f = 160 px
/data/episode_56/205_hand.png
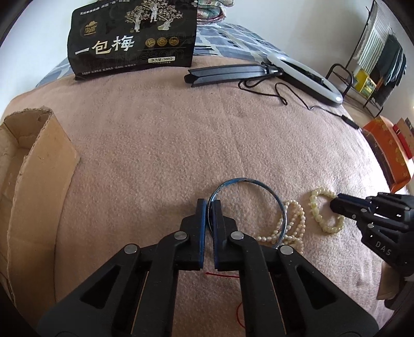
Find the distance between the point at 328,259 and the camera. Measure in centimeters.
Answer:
10.5
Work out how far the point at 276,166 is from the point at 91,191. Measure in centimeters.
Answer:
18.3
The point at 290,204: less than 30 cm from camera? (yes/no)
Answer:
yes
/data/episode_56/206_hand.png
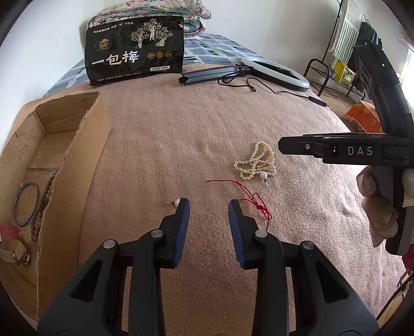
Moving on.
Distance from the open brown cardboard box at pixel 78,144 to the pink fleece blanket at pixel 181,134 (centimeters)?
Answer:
13.2
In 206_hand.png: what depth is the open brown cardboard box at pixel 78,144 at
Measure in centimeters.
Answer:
11.2
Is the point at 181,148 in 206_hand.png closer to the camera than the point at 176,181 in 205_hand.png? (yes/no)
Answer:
no
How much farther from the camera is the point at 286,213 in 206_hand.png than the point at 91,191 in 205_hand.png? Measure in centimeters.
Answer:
4.2
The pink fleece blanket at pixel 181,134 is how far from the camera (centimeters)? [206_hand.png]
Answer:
20.9
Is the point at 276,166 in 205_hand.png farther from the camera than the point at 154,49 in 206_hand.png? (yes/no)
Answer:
no
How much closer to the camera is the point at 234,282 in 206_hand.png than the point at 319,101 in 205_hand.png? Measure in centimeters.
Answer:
17.6
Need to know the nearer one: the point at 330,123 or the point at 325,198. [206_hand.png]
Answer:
point at 325,198
